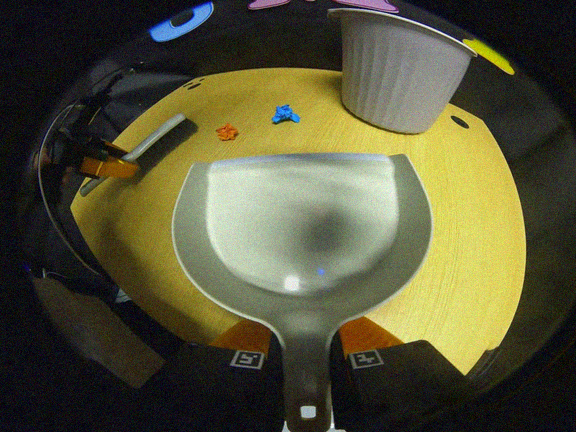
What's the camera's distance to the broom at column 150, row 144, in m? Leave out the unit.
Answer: 0.254
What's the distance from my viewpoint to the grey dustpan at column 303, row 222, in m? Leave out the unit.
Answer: 0.164
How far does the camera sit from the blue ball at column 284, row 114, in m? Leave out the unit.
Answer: 0.278
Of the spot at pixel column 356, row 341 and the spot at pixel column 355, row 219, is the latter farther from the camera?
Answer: yes
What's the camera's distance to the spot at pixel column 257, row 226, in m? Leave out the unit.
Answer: 0.168
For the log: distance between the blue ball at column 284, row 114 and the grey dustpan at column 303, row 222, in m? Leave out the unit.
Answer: 0.229
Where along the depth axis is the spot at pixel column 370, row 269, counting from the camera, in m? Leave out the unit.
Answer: 0.139
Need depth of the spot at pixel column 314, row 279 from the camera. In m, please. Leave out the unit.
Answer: 0.147
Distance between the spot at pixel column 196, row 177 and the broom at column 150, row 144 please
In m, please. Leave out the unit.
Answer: 0.202
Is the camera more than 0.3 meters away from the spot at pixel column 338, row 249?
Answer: no
